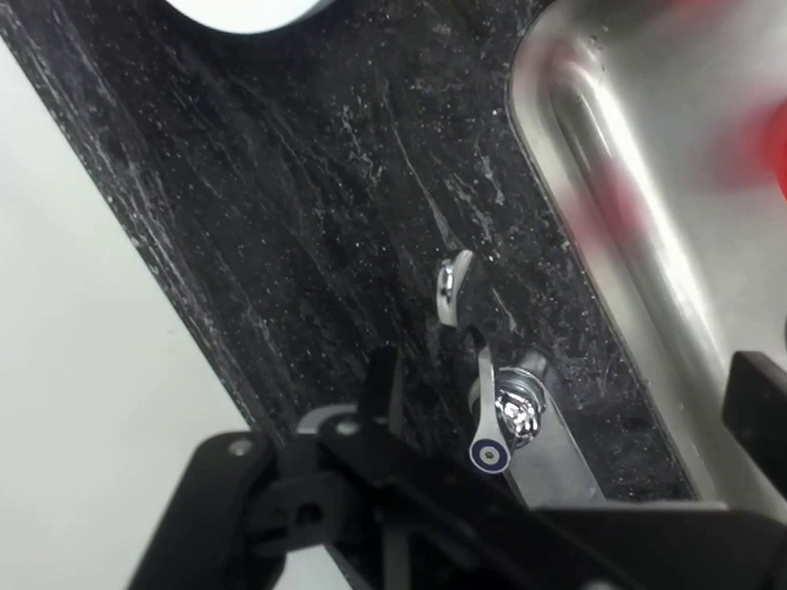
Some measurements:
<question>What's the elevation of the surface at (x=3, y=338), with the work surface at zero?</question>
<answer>159 millimeters</answer>
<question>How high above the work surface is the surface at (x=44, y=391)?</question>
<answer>157 millimeters</answer>
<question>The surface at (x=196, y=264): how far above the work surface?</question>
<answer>90 millimeters</answer>
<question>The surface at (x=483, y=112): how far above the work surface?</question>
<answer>0 millimeters</answer>
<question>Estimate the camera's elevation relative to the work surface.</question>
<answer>280 millimeters</answer>
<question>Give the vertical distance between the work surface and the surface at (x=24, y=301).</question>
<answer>148 millimeters</answer>
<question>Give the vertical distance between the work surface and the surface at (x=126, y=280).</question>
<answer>113 millimeters</answer>
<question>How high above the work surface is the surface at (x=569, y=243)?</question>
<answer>0 millimeters</answer>
